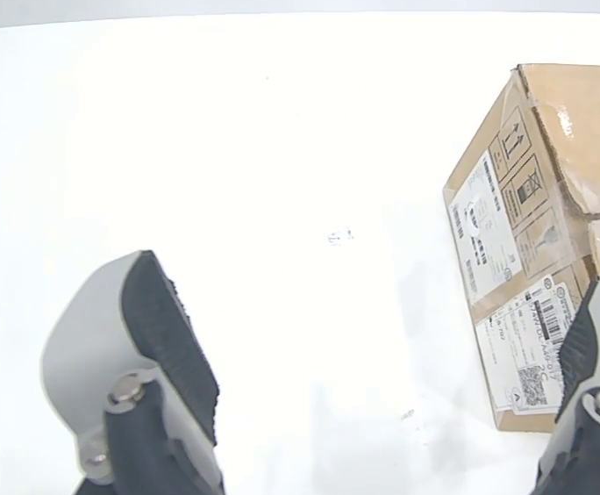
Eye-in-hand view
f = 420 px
Input: What distance is the spot at pixel (x=513, y=450) from the camera at? No need to be exact.
Output: 32 centimeters
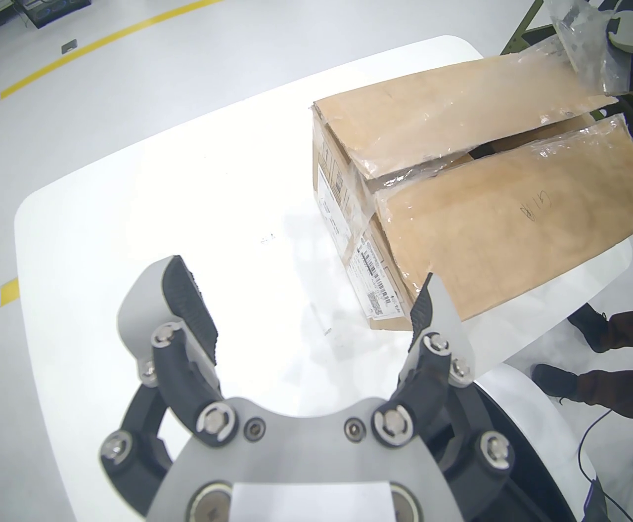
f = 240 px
Input: What distance is the box at (x=493, y=223) from the camera at? No need to be exact.
Output: 19 centimeters
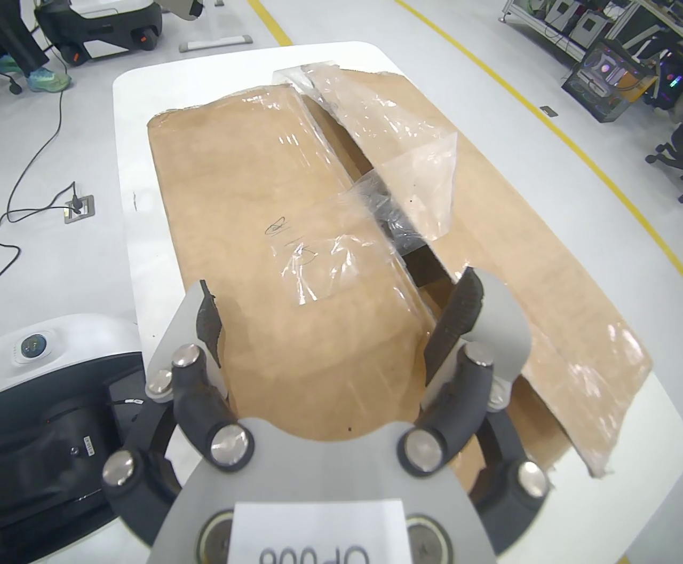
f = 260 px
Input: What distance is the spot at pixel (x=219, y=111) from the camera at? No need to be exact.
Output: 19 centimeters
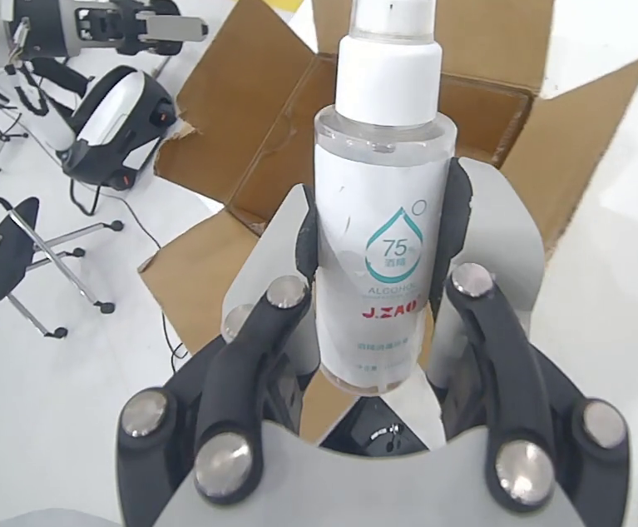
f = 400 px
Input: What distance is the box at (x=487, y=9) from the camera at? No need to be exact.
Output: 28 centimeters
